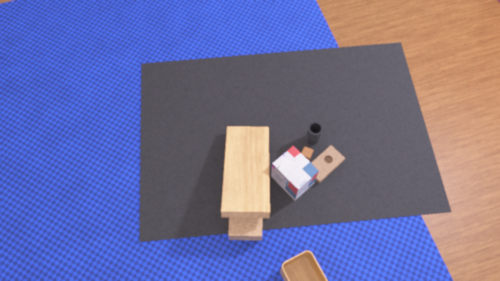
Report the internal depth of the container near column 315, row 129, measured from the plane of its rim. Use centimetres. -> 5.3
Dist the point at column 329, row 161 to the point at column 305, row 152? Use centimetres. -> 5.8
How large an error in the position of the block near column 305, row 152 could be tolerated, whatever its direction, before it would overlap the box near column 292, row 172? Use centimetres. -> 1.9
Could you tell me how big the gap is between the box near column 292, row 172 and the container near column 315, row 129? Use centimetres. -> 5.6
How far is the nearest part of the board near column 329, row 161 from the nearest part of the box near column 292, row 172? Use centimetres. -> 0.7
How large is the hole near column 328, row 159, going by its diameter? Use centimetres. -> 1.9
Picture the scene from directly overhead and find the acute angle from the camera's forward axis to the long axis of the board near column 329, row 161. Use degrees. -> 48
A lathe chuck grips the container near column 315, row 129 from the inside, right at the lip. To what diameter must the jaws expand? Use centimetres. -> 2.5
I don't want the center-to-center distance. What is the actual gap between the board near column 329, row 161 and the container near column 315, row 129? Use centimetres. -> 2.7
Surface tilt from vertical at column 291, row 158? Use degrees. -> 90
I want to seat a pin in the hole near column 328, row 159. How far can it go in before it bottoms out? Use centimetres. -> 1.1
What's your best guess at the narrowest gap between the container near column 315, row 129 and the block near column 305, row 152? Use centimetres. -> 1.8
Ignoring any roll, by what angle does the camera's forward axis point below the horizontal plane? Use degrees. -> 65
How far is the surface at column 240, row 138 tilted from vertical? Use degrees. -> 74
